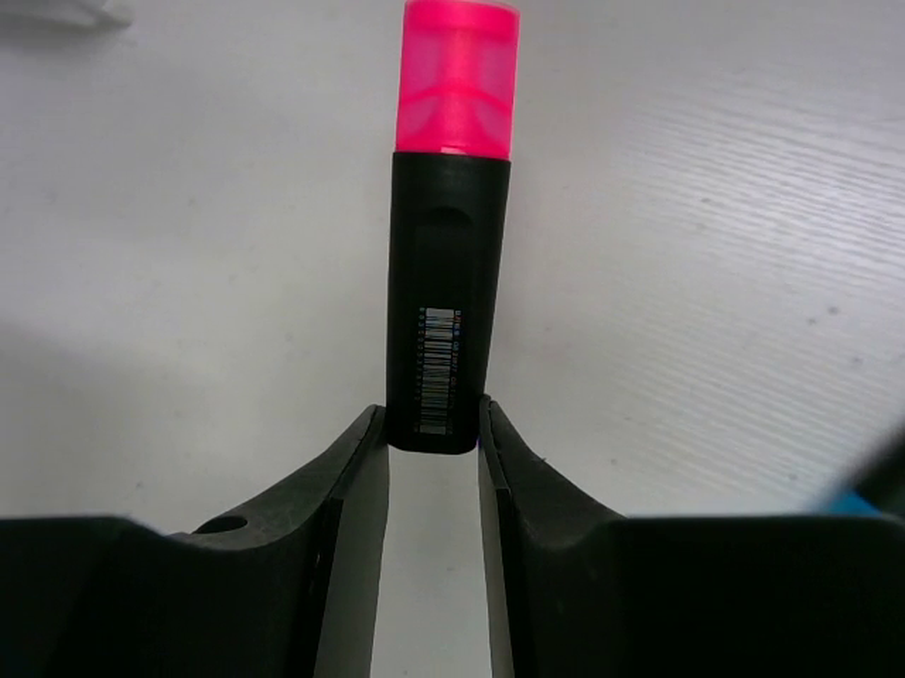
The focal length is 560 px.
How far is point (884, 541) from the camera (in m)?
0.032
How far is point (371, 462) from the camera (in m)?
0.106
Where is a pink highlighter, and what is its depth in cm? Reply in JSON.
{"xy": [460, 45], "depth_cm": 11.8}
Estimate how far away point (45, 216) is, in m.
0.287
